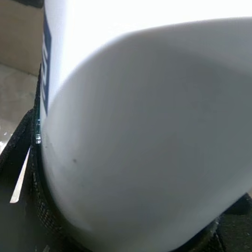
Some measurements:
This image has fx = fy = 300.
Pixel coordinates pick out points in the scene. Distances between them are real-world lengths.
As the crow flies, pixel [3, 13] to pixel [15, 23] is 3.0 cm.
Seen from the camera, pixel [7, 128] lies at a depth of 65.3 cm.
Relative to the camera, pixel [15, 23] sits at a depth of 57.1 cm.
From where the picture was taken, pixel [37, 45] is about 62.1 cm away.
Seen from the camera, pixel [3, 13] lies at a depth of 55.0 cm.
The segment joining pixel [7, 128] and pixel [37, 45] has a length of 19.9 cm.
